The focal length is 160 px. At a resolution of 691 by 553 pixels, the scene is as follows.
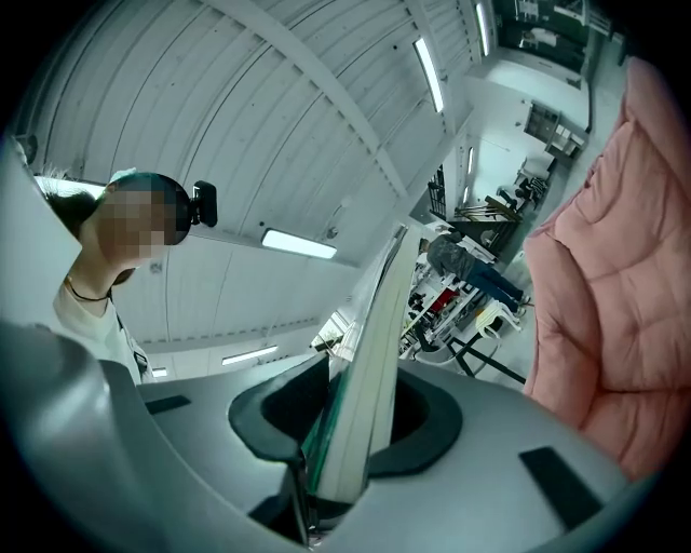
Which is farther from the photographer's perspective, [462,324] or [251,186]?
[462,324]

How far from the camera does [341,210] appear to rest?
2.452 metres

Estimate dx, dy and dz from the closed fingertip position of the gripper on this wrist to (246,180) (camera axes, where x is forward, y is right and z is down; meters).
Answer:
(1.252, -1.000, -1.008)

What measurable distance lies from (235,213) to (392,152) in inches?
94.57

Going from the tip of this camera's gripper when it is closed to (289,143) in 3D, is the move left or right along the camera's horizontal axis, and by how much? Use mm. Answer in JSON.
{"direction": "left", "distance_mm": 585}

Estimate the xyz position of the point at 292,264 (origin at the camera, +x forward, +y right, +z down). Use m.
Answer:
(2.444, -0.846, -0.182)

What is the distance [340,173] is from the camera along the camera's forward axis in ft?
6.579

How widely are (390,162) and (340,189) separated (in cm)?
95.8

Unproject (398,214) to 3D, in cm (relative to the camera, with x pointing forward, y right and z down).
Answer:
(322.6, 108.6, -128.9)

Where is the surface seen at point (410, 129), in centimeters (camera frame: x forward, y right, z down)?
(204.3, 104.2, -240.3)

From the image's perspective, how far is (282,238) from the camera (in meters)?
1.695

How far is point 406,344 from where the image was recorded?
2.702 meters

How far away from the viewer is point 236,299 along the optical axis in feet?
7.016

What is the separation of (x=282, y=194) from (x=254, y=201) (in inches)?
13.07

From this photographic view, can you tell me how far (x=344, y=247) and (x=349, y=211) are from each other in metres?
0.742

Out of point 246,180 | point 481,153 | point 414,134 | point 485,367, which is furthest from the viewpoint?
point 481,153

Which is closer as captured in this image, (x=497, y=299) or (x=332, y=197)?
(x=497, y=299)

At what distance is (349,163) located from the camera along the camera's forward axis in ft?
6.496

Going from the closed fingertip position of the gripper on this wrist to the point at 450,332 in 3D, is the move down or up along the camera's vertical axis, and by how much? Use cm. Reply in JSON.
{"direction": "down", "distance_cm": 95.2}

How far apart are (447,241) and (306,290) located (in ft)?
8.094

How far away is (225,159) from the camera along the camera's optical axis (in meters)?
1.097

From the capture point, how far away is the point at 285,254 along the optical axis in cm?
225.7

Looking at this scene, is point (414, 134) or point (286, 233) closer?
point (286, 233)

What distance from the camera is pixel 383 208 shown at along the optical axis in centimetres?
312.2

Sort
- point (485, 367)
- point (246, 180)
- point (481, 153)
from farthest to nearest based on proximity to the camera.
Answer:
point (481, 153)
point (246, 180)
point (485, 367)

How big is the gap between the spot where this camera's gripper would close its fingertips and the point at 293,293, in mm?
2939

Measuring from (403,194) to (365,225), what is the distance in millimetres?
1054
